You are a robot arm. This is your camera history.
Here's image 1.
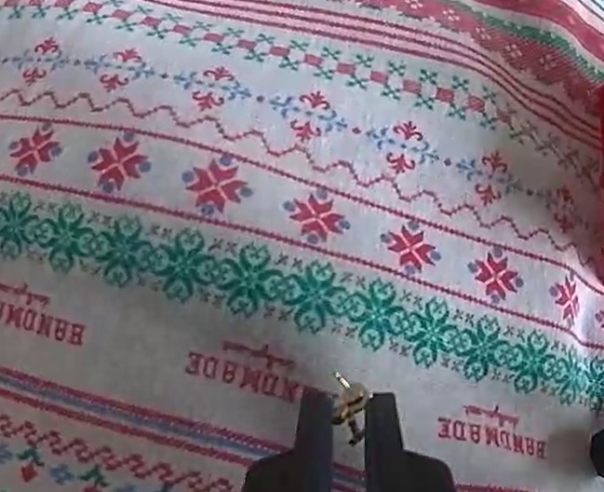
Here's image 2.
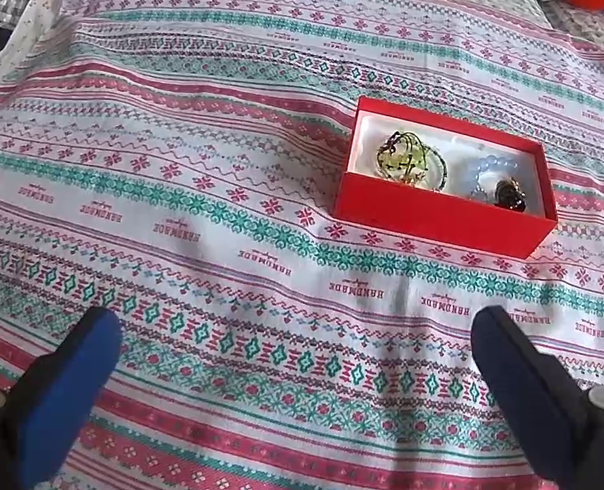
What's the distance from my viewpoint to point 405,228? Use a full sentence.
The z-distance from the camera to point 405,228 is 32.7 centimetres.
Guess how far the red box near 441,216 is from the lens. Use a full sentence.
The red box near 441,216 lies at roughly 30.6 centimetres from the camera.
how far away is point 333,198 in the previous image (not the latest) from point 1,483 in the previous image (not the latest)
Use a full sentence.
Point 1,483 in the previous image (not the latest) and point 333,198 in the previous image (not the latest) are 12.2 centimetres apart.
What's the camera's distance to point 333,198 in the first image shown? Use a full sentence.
The picture puts point 333,198 in the first image shown at a depth of 16.1 centimetres.
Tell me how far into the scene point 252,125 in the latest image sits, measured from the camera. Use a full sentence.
In camera coordinates, point 252,125 in the latest image has a depth of 36.0 centimetres.
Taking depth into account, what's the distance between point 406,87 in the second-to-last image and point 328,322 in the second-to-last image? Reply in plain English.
Straight-line distance, point 406,87 in the second-to-last image to point 328,322 in the second-to-last image: 8.4 centimetres.
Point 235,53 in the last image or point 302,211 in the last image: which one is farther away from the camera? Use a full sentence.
Of the pair point 235,53 in the last image and point 302,211 in the last image, the one farther out is point 235,53 in the last image.
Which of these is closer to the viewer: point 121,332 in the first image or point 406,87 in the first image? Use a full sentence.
Between point 406,87 in the first image and point 121,332 in the first image, the nearer to the camera turns out to be point 121,332 in the first image.
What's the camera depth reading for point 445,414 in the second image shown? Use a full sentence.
Relative to the camera, point 445,414 in the second image shown sits at a depth of 24.8 centimetres.
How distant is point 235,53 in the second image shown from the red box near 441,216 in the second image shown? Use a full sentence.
The direct distance between the red box near 441,216 in the second image shown and point 235,53 in the second image shown works out to 27.4 centimetres.
